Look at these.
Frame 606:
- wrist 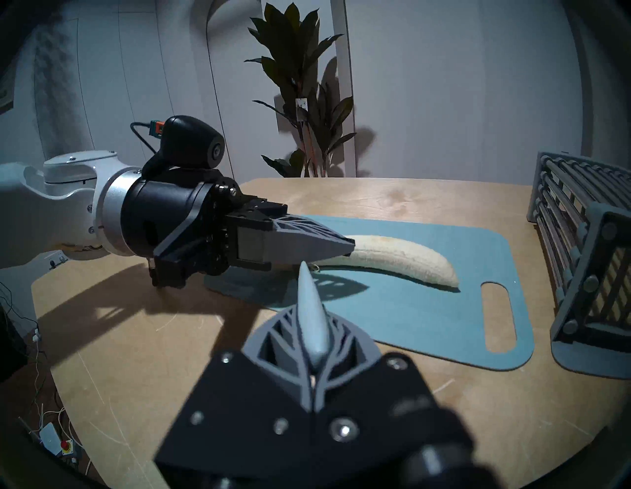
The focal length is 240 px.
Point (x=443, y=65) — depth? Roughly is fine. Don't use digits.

one thousand one hundred fifty-four millimetres

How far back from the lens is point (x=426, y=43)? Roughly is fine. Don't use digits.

one thousand one hundred forty-two millimetres

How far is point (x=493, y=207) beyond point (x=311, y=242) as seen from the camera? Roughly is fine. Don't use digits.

one hundred forty-six millimetres

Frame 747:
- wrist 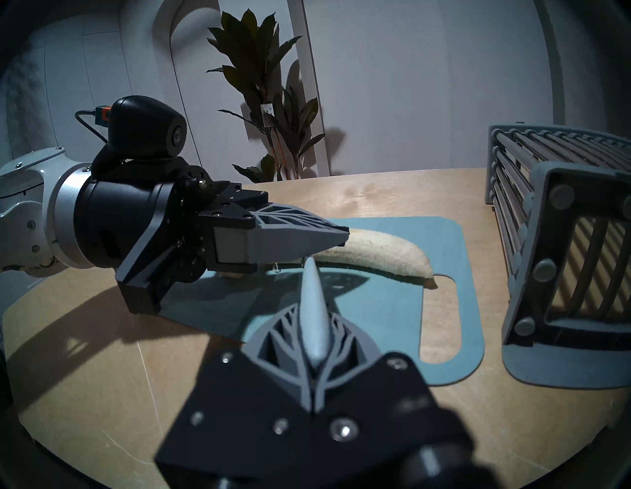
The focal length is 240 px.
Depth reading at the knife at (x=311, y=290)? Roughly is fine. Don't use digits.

one hundred eight millimetres

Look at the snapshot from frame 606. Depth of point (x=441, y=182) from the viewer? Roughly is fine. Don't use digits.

four hundred fifty-three millimetres

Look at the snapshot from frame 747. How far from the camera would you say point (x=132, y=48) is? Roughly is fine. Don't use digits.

one thousand six hundred sixty-four millimetres

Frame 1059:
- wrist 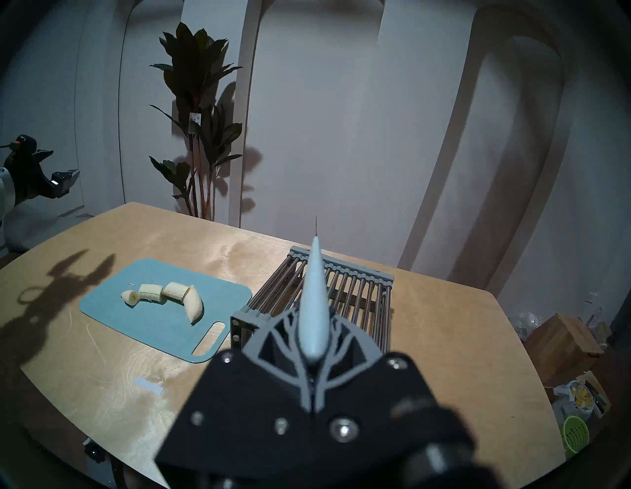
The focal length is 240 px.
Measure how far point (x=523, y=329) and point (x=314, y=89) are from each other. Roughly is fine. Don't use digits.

two thousand two hundred fifty-one millimetres

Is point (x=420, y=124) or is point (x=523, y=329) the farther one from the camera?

point (x=523, y=329)

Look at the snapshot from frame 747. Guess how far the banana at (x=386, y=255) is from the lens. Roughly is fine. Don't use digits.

one hundred sixty-five millimetres

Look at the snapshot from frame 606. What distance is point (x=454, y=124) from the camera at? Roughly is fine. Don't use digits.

one thousand two hundred sixty-four millimetres

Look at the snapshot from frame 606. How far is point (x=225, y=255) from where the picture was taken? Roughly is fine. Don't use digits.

one hundred eighty-four millimetres

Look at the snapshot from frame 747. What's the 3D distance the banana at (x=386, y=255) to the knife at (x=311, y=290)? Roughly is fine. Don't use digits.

seventy-eight millimetres

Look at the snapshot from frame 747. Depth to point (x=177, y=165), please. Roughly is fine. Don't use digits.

one hundred thirty-nine millimetres

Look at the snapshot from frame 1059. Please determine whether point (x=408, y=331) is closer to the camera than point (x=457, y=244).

yes

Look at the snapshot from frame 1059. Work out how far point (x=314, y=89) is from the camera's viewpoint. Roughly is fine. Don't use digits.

one thousand four hundred eighty-three millimetres

